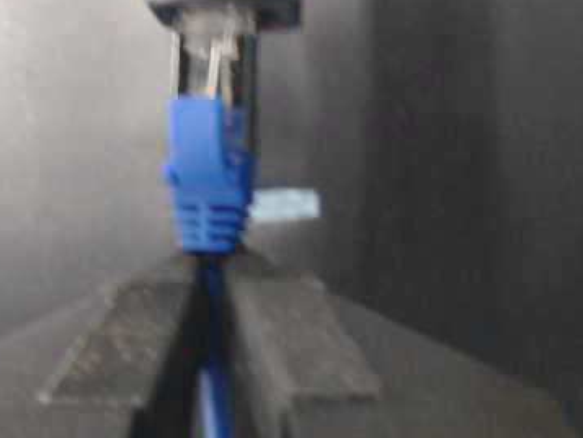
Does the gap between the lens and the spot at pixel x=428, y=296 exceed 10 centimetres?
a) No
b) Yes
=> b
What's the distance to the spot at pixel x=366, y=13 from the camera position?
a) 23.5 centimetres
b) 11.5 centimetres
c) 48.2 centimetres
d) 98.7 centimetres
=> a
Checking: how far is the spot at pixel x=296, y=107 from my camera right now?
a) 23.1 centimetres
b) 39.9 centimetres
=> a
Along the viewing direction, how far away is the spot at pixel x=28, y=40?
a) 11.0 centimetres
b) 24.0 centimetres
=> b
